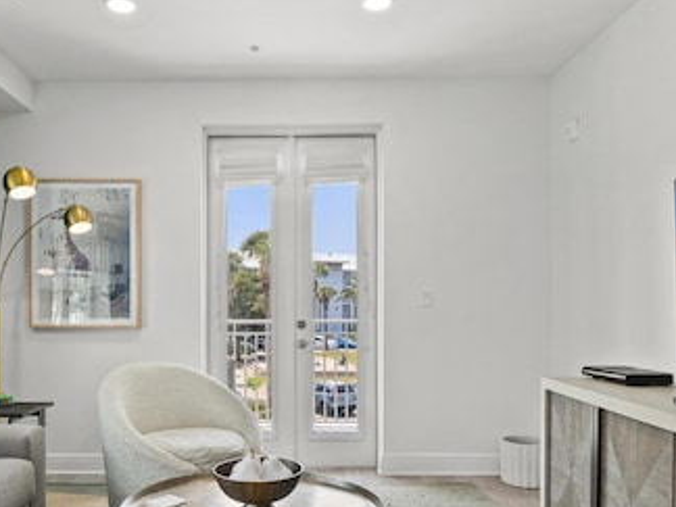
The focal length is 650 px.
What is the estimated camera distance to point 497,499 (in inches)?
146

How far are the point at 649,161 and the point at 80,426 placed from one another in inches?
142

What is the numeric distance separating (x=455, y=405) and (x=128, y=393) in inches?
83.9

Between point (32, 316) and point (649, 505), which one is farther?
point (32, 316)

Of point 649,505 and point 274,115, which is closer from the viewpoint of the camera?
point 649,505

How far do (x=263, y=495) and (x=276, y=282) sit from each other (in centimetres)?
256

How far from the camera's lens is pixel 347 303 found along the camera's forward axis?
447 centimetres

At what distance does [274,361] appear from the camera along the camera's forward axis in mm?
4396

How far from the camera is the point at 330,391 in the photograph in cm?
444

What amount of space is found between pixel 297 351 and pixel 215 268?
31.4 inches

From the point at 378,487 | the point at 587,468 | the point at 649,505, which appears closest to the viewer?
the point at 649,505

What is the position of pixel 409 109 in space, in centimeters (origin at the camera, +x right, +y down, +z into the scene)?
(45, -92, 439)

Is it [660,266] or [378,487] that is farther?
[378,487]

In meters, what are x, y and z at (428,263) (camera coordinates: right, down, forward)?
(0.57, 0.08, 4.32)

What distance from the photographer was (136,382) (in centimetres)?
334

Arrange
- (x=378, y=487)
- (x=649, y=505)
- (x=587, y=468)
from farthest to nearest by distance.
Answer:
(x=378, y=487) → (x=587, y=468) → (x=649, y=505)

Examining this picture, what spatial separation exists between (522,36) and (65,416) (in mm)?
3594

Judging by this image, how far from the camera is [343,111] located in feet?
14.3

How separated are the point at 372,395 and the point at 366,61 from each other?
2162mm

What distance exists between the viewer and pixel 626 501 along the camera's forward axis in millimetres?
2401

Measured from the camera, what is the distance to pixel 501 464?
4111mm

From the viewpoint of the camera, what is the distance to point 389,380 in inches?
167

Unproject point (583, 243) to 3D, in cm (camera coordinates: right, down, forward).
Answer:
(139, -5, 392)
